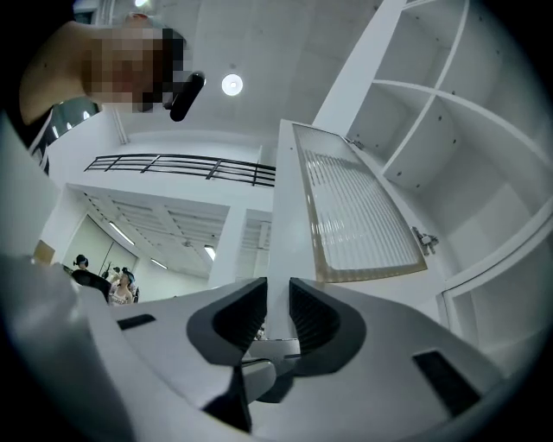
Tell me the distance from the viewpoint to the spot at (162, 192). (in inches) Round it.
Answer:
Somewhere near 61 in.
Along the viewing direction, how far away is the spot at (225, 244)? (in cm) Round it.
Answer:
About 130 cm.
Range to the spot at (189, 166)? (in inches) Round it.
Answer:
Around 91 in.
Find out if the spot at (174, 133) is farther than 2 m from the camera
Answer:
yes
